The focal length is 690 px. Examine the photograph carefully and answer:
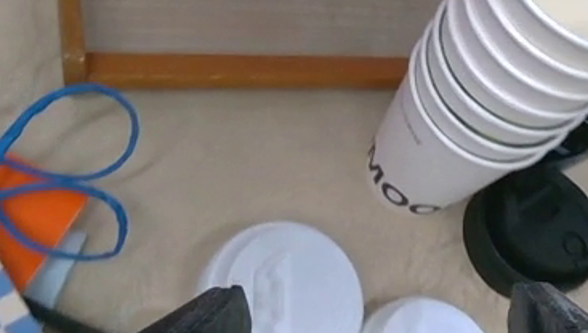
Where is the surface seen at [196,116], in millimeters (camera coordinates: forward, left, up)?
(426, 56, 30)

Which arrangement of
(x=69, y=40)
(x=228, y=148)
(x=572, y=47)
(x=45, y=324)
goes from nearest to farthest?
(x=572, y=47), (x=45, y=324), (x=69, y=40), (x=228, y=148)

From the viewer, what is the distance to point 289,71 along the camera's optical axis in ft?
1.398

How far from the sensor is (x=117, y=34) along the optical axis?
16.98 inches

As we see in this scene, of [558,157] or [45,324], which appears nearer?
[45,324]

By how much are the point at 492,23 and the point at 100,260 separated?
0.767 ft

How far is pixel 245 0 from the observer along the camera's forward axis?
0.467 metres

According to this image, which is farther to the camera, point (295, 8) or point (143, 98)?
point (295, 8)

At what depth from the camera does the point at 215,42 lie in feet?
1.470

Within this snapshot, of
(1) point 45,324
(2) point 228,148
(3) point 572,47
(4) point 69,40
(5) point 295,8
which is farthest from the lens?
(5) point 295,8

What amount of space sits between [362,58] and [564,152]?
0.470 feet

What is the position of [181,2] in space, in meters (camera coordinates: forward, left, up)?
(0.455, 0.068, 0.103)

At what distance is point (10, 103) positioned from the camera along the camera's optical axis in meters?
0.401

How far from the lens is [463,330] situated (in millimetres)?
386

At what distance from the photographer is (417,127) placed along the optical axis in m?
0.343

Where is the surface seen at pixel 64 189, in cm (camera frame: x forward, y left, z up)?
(36.4, 11.0, -1.2)

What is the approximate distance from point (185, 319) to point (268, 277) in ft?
0.792

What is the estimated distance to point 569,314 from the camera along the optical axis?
0.110m

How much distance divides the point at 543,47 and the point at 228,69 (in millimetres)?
209

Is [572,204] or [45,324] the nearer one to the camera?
[45,324]

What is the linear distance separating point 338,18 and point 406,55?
0.053 meters

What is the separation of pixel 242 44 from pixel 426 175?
15.7 cm

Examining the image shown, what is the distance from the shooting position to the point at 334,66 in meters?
0.437
